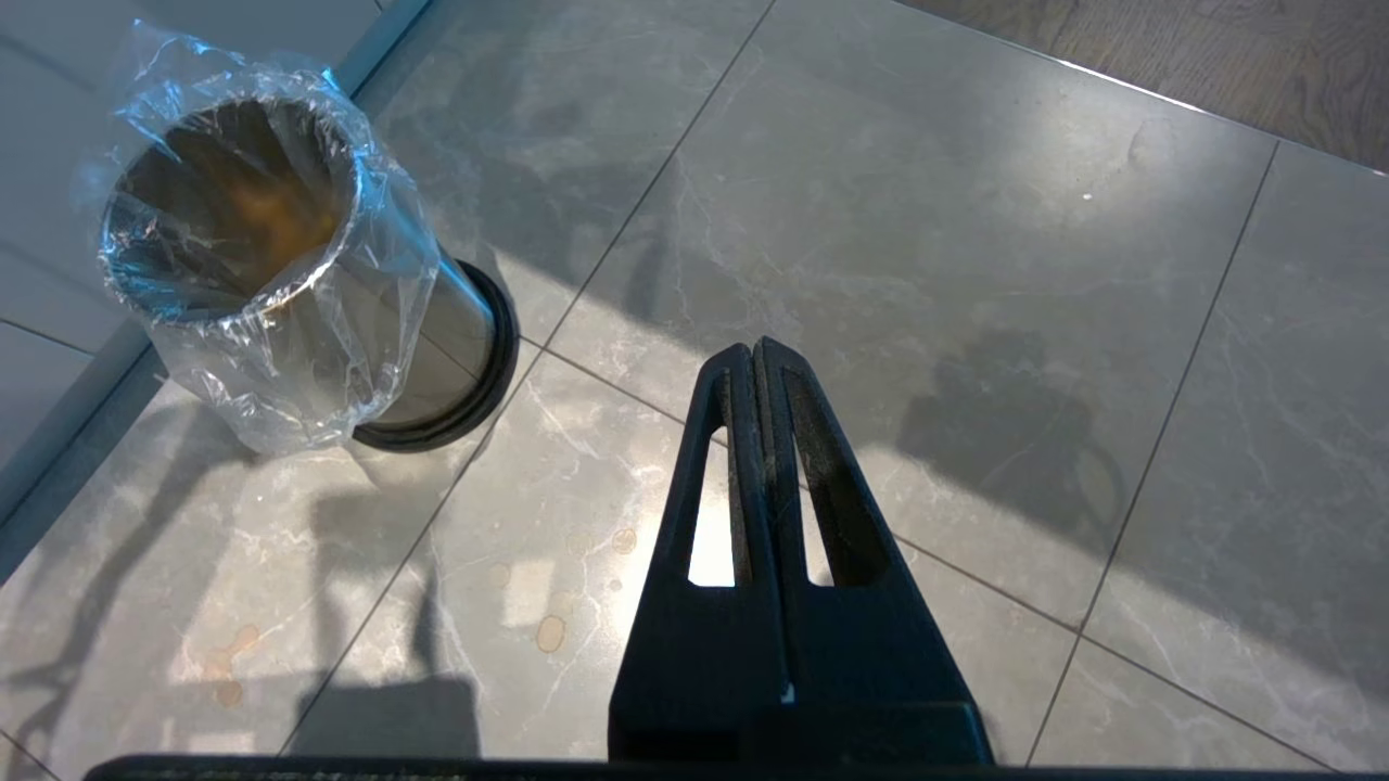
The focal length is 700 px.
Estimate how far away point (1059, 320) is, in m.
0.719
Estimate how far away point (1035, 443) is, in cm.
68.5
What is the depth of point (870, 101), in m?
0.820
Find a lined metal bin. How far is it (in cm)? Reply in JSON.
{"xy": [292, 271], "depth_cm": 49.3}
